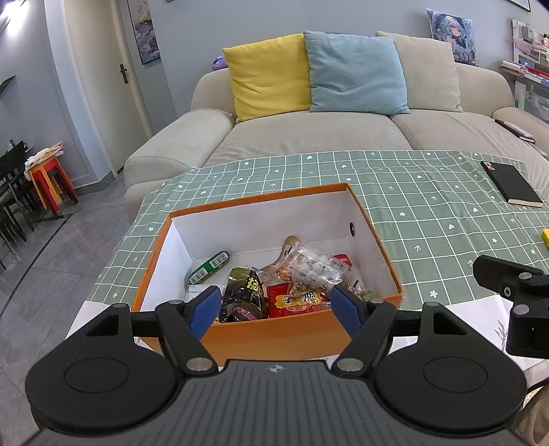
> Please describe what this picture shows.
A black gripper with blue pads is positioned before an open box of assorted packaged items on a checked tablecloth, with a cushioned sofa behind it.
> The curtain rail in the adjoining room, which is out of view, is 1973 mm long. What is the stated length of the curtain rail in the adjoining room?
1973 mm
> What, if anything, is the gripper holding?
Nothing visible
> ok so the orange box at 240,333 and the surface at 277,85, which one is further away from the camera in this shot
the surface at 277,85
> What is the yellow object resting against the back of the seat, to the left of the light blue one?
A yellow cushion
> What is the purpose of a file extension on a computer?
It indicates the type of a file, which helps the computer choose a suitable program to open it.
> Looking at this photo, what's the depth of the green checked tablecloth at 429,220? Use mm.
445 millimetres
